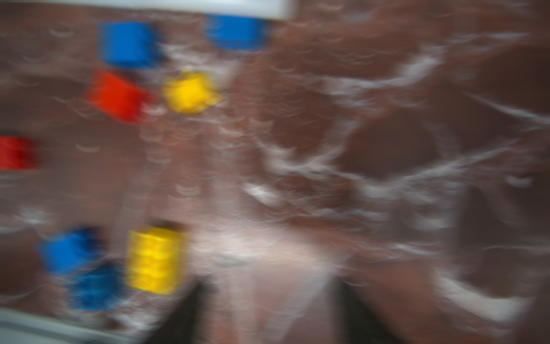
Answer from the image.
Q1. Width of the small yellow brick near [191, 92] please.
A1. Somewhere near 3.5 cm.

